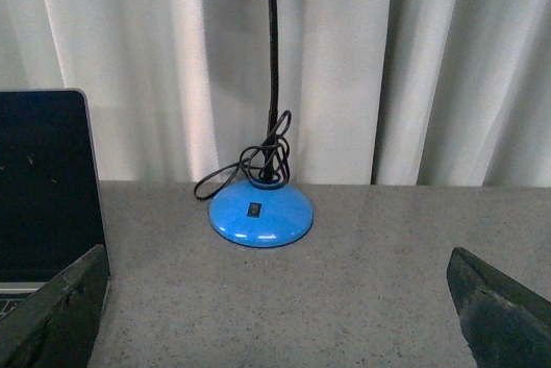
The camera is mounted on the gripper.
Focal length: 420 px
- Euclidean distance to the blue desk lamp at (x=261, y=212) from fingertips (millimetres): 427
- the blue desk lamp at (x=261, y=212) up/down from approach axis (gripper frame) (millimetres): 245 down
